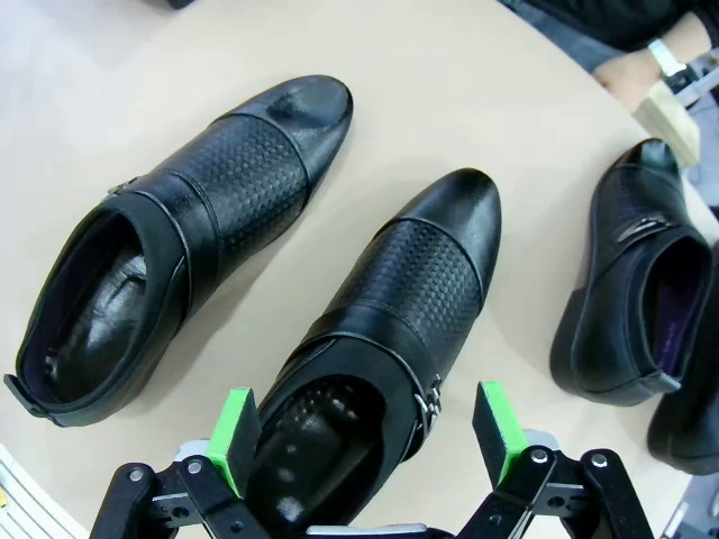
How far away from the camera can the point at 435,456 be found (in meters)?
0.256

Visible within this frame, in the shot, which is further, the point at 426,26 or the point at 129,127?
the point at 426,26

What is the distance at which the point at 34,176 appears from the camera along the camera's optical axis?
0.788ft

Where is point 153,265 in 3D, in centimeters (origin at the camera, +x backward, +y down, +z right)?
(-16.0, -0.5, -8.9)

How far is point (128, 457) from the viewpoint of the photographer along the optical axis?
226mm

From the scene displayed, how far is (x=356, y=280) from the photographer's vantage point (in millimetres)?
217

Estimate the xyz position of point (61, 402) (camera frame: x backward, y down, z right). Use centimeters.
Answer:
(-15.5, 6.1, -14.6)

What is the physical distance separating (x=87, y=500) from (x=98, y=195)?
222mm

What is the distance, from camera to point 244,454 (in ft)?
0.368

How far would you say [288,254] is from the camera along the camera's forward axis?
0.262 metres

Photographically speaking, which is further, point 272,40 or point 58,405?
point 272,40

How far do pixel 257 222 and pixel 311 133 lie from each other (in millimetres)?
67

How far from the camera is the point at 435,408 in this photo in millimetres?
190

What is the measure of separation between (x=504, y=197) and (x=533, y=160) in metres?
0.047

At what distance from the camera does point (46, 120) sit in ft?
0.811

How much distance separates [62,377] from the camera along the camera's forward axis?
6.52 inches

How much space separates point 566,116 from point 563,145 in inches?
1.35

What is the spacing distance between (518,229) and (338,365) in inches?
7.60

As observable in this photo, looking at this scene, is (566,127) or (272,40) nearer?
(272,40)

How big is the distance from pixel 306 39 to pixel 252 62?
0.048 m

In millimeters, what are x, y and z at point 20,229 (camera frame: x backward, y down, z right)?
(-233, -37, -260)

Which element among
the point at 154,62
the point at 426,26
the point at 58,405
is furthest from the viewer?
the point at 426,26

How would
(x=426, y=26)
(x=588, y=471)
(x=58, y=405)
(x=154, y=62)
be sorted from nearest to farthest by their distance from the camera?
(x=588, y=471) → (x=58, y=405) → (x=154, y=62) → (x=426, y=26)
